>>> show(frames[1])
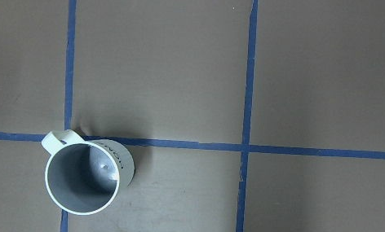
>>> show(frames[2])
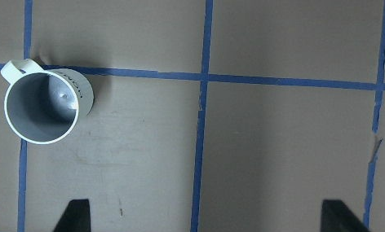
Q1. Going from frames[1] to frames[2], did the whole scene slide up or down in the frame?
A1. up

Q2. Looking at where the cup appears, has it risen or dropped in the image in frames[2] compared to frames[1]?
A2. risen

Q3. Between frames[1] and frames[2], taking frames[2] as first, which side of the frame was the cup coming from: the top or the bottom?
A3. the top

